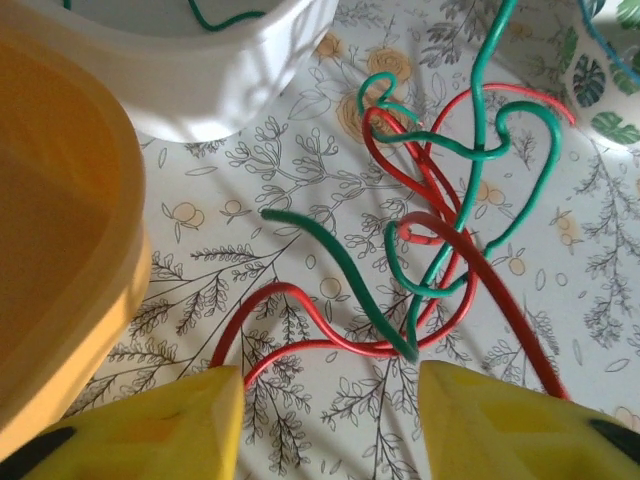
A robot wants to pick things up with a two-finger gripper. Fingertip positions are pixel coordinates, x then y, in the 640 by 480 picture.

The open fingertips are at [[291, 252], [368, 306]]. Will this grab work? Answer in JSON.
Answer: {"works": false, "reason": "finger_hits_object"}

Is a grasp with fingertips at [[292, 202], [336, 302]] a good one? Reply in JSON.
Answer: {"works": false, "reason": "finger_hits_object"}

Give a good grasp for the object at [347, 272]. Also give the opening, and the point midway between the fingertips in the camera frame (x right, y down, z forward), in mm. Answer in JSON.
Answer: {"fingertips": [[296, 300], [360, 260]], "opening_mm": 31, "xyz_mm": [2, 15, 153]}

